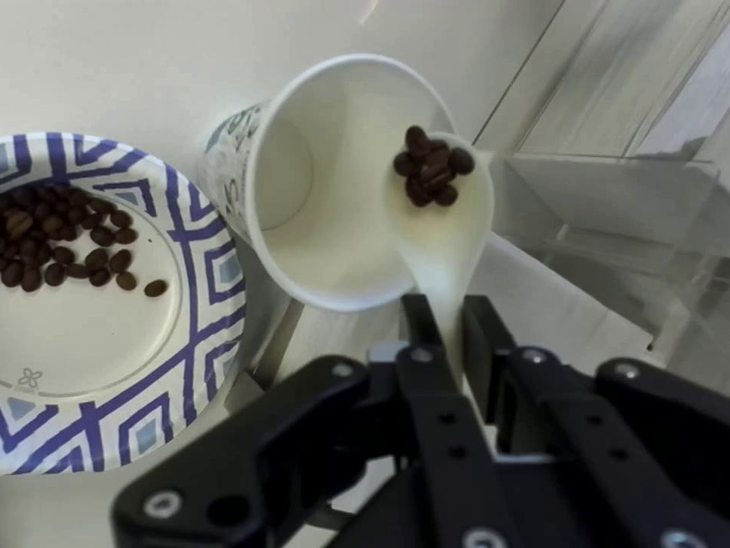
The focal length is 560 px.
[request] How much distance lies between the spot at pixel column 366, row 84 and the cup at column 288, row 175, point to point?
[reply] 3.9 inches.
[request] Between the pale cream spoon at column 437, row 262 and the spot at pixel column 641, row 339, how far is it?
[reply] 5.9 inches.
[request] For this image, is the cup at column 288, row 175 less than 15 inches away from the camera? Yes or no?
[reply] Yes.
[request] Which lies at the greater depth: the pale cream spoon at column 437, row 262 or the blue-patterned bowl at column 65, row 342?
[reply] The blue-patterned bowl.
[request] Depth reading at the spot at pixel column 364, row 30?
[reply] 11.9 inches.
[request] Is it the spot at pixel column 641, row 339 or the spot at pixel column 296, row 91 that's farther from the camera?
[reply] The spot at pixel column 641, row 339.
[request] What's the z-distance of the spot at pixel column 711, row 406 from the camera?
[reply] 4.3 inches.
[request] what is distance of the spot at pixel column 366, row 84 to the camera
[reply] 8.1 inches.
